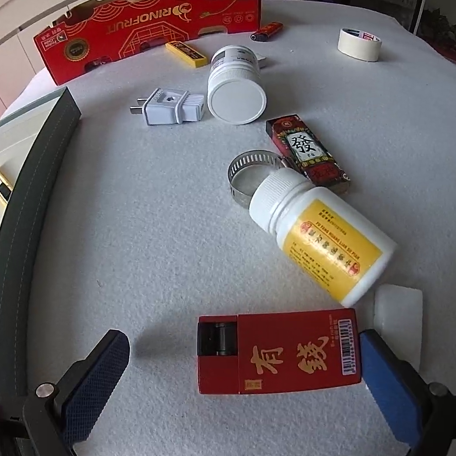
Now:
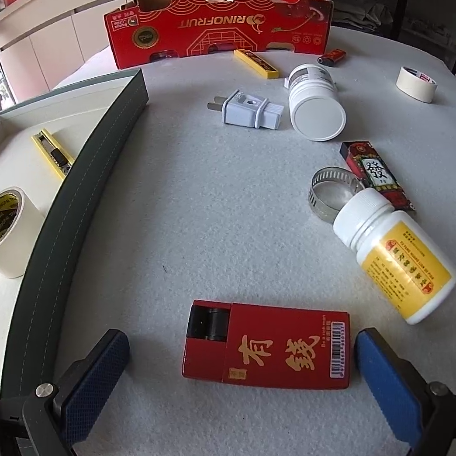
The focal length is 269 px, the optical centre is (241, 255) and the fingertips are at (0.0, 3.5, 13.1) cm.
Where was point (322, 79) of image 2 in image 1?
[239, 59]
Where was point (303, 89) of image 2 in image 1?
[218, 75]
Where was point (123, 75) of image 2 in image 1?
[51, 97]
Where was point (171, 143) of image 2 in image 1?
[100, 156]
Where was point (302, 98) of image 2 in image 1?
[215, 85]
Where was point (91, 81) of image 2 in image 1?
[27, 107]
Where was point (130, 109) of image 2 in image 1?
[62, 129]
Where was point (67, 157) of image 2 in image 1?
[10, 190]
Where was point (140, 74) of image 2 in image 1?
[67, 92]
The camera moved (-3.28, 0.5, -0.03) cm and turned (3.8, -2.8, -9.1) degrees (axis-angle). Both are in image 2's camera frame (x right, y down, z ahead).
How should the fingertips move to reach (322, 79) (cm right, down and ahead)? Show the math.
In image 1: (239, 59)
Lens distortion: too large to triangulate
Depth by eye ≈ 15.9 cm
Right of the camera ≈ 5.9 cm
Down from the camera ≈ -12.9 cm
Offset = (right, down, depth) − fingertips = (5.9, -12.9, 15.9) − (0.0, 3.5, 13.1) = (5.9, -16.4, 2.8) cm
Would closing now pinch that exact spot? no
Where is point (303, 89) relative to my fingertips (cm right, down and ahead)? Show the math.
In image 1: (218, 75)
Lens distortion: too large to triangulate
Depth by eye ≈ 15.6 cm
Right of the camera ≈ 4.3 cm
Down from the camera ≈ -11.4 cm
Offset = (right, down, depth) − fingertips = (4.3, -11.4, 15.6) − (0.0, 3.5, 13.1) = (4.3, -14.9, 2.5) cm
Would closing now pinch that exact spot? no
